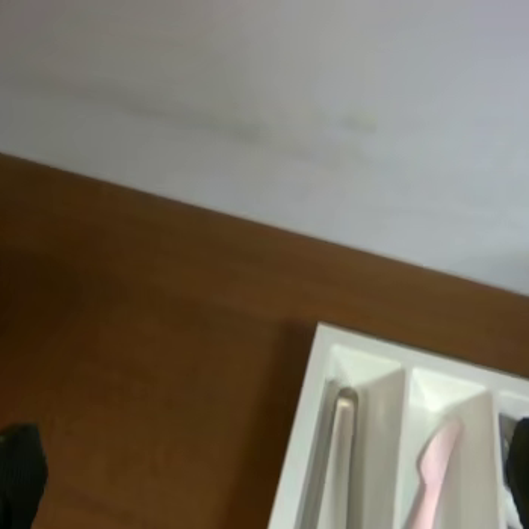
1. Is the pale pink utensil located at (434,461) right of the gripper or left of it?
right
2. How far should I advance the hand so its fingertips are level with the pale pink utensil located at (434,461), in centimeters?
~25.6 cm
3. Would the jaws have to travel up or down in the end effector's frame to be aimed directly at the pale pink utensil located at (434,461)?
down
